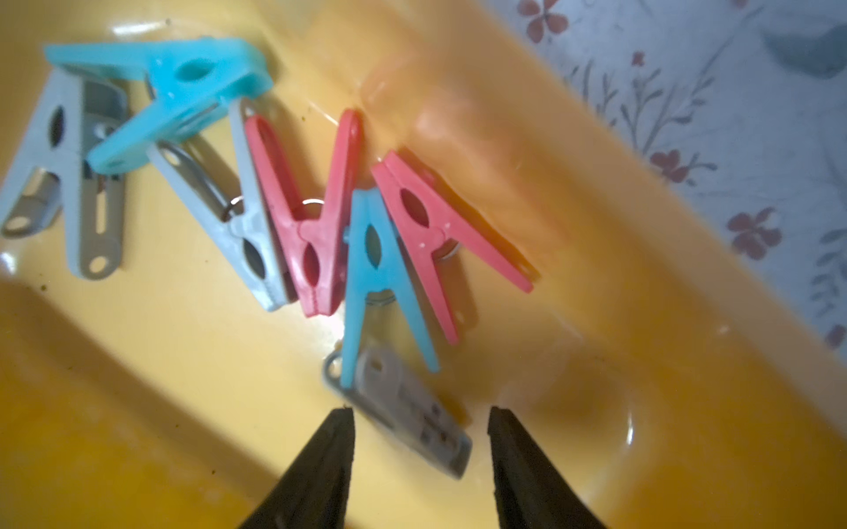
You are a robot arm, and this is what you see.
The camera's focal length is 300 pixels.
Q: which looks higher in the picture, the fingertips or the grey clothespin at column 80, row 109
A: The grey clothespin at column 80, row 109 is higher in the picture.
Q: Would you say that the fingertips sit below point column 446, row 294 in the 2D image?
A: Yes.
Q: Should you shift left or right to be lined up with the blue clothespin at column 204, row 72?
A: I'm going with left.
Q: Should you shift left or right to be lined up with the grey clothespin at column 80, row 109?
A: I'm going with left.
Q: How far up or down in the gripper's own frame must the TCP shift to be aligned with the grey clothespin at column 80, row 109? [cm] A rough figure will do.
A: Move the gripper 9 cm up.
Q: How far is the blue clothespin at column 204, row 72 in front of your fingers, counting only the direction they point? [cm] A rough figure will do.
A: 3 cm ahead.
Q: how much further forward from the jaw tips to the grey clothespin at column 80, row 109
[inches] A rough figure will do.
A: Around 1 in forward.
